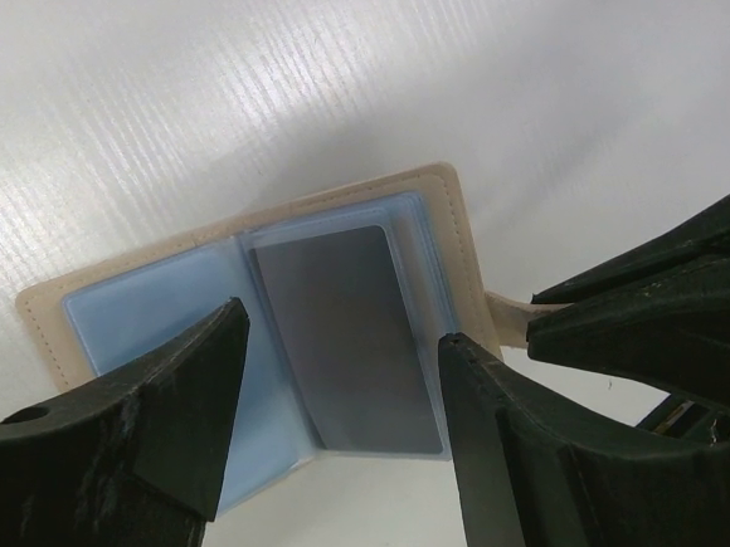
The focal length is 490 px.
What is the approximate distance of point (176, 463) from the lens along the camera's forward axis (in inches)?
3.74

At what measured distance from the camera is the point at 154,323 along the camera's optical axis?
0.551ft

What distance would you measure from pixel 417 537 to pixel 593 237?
0.171 meters

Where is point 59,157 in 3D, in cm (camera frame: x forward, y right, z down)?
(15.7, -9.8, -3.7)

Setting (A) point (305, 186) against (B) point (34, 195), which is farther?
(A) point (305, 186)

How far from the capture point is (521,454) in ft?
0.251

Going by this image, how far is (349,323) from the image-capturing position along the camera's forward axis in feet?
0.542

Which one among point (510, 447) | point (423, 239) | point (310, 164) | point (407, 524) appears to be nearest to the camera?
point (510, 447)

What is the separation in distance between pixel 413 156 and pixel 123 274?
0.393 ft

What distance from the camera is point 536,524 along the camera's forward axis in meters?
0.070

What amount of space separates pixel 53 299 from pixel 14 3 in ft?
0.300

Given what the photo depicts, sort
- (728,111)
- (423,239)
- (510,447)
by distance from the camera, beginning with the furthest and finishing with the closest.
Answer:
(728,111) → (423,239) → (510,447)

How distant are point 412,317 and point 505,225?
95 mm

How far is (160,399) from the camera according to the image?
9.1 centimetres

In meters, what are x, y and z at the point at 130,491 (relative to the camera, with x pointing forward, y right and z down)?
(0.076, -0.037, 0.034)

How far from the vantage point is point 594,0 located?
0.771 ft

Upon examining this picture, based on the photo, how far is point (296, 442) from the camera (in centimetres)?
19.4

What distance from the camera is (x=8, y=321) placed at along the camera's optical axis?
0.511 ft

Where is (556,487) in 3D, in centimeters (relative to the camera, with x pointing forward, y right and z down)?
(6.2, 2.5, 2.7)

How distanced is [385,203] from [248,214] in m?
0.058

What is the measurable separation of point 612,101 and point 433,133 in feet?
0.345

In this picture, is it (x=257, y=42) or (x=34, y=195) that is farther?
(x=257, y=42)

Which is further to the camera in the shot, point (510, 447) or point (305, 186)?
point (305, 186)
